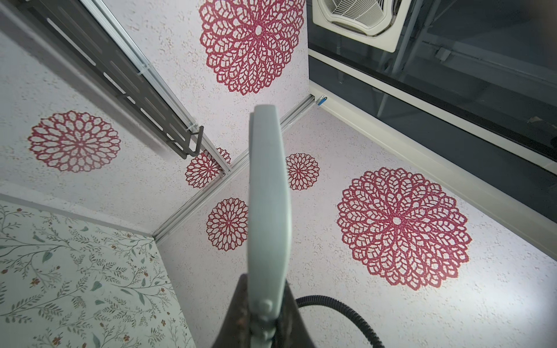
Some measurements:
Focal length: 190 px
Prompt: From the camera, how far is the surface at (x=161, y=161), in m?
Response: 0.686 metres

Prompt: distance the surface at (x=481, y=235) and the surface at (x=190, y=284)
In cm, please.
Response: 98.8 centimetres

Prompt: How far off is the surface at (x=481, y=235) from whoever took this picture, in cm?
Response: 59.1 centimetres

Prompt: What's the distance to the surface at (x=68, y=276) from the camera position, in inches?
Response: 17.0 inches

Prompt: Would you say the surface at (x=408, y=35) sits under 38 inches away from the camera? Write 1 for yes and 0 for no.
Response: 0

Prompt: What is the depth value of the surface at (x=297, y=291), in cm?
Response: 65.9 centimetres

